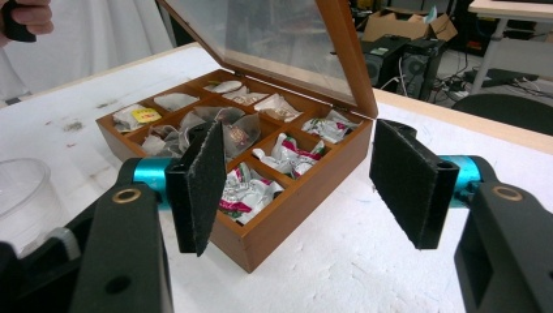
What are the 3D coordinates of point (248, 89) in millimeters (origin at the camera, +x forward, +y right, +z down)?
(404, -40, -95)

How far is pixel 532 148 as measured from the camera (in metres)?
0.336

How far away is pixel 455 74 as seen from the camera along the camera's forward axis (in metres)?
2.031

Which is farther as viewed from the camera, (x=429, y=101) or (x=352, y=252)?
(x=429, y=101)

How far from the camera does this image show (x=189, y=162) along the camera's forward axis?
0.260 ft

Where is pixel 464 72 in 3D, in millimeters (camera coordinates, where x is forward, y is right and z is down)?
(1988, 1333, -590)

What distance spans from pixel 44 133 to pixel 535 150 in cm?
65.5

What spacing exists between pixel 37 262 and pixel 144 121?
0.291m

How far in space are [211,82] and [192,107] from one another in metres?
0.093

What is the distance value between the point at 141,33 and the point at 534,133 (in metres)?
1.897

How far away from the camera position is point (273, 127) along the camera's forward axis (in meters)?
0.316

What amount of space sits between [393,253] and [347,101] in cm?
16.2

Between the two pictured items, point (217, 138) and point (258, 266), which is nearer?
point (217, 138)

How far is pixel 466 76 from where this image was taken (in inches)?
76.82

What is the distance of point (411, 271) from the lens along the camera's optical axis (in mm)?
224

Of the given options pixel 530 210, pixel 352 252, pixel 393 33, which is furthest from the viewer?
pixel 393 33

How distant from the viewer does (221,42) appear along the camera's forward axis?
0.378 metres

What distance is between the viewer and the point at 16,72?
1.401m

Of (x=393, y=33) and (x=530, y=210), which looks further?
(x=393, y=33)

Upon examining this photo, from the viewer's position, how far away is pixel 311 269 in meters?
0.231

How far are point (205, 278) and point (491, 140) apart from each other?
1.210 feet

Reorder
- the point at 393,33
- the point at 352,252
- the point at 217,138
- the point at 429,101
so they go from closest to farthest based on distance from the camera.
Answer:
1. the point at 217,138
2. the point at 352,252
3. the point at 429,101
4. the point at 393,33

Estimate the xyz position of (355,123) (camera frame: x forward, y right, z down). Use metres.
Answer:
(0.313, 0.087, -0.036)
